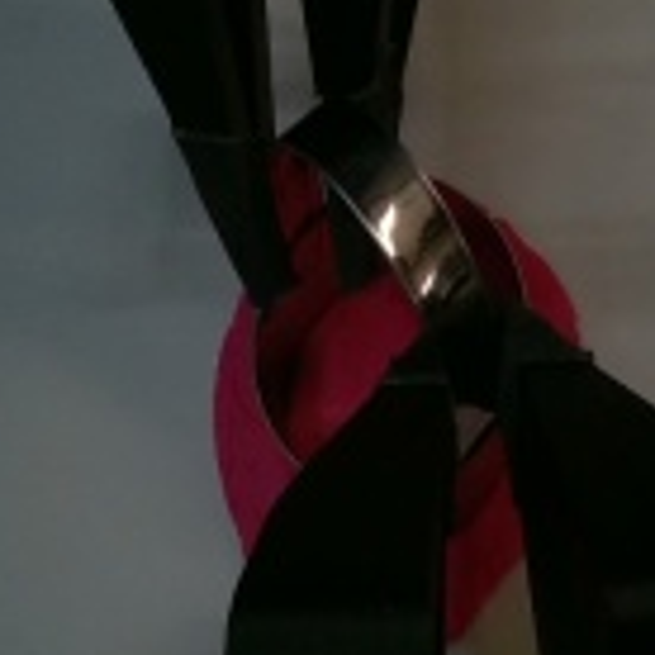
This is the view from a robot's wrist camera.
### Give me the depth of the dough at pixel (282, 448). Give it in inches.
5.4 in

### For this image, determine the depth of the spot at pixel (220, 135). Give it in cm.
13.2 cm

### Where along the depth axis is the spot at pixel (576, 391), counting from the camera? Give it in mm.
106 mm

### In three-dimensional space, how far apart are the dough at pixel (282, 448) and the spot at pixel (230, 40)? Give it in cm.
5.4 cm

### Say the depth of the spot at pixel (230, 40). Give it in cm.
12.7 cm

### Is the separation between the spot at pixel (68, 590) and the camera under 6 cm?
no

